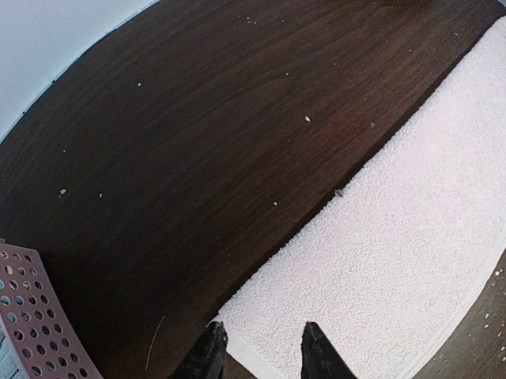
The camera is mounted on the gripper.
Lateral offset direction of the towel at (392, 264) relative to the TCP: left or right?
right
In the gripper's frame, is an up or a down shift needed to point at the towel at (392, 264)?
down
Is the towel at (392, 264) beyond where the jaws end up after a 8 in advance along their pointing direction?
no
